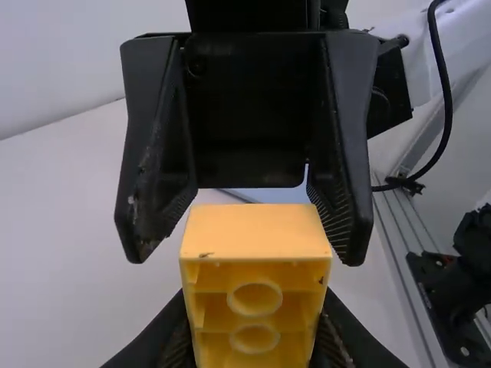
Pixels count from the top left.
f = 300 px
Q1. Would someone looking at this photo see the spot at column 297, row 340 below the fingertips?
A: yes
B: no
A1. A

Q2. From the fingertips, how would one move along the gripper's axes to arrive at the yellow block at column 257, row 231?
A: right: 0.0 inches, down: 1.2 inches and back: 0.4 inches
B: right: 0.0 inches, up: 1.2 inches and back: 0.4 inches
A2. B

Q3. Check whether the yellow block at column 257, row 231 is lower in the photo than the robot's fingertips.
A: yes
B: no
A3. B

